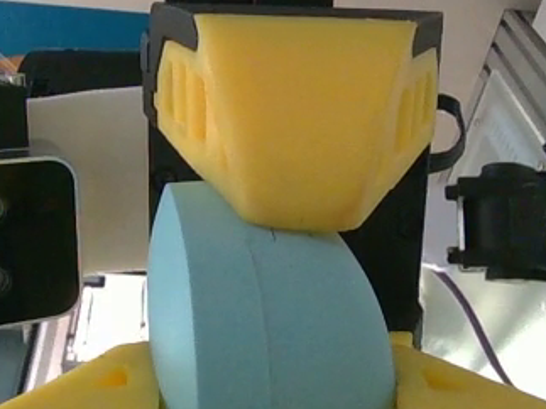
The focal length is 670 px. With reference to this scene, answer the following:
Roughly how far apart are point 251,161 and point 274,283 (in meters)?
0.017

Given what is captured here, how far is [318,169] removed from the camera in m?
0.087

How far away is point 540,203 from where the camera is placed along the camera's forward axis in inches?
19.04

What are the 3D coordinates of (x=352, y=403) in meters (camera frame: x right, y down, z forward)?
(0.009, 0.022, 0.077)

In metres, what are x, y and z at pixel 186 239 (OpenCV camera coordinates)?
(-0.011, 0.004, 0.083)

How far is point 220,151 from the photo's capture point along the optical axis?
0.092 m

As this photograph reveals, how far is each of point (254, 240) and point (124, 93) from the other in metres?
0.102

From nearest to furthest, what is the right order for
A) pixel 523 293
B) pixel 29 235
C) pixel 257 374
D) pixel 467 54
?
pixel 257 374 < pixel 29 235 < pixel 523 293 < pixel 467 54

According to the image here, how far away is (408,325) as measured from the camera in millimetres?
170

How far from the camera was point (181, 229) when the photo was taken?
85mm

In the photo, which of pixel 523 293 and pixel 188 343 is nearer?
pixel 188 343

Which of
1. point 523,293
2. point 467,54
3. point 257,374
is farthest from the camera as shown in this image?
point 467,54

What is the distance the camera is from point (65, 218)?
15.9 centimetres

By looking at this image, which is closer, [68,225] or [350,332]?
[350,332]

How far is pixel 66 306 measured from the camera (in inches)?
6.48

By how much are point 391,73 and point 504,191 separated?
0.420m

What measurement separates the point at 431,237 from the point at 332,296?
45.0cm

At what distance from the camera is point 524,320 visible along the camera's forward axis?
689 millimetres

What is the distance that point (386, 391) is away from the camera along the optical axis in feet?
0.261

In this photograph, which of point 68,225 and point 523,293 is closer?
point 68,225

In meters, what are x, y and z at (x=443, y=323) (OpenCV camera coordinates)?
(0.224, 0.154, 0.888)
